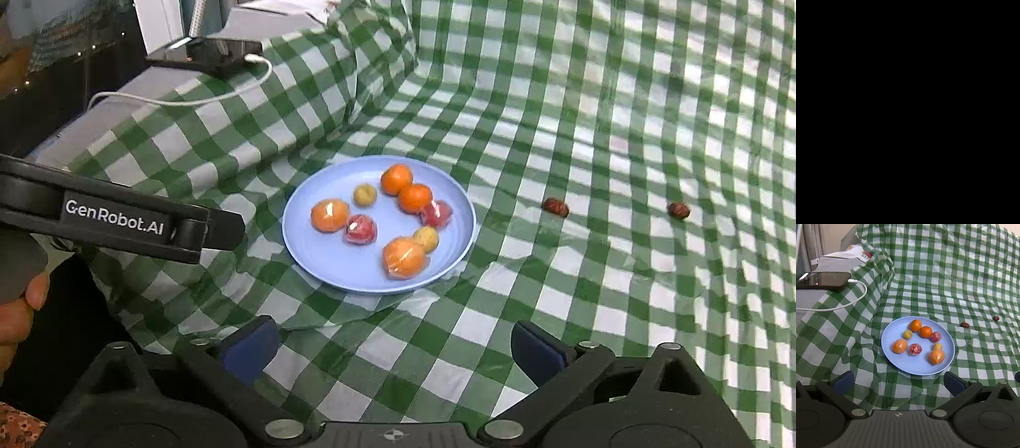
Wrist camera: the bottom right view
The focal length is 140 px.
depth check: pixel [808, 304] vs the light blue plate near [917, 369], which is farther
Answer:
The light blue plate near [917, 369], I'd say.
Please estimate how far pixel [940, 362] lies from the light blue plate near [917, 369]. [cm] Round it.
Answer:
approx 6 cm
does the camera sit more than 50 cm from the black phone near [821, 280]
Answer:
No.
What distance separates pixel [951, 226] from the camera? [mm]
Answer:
About 470 mm from the camera.
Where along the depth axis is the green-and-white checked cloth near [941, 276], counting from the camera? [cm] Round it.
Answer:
I'd say 59 cm.
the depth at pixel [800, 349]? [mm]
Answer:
Roughly 161 mm from the viewpoint.
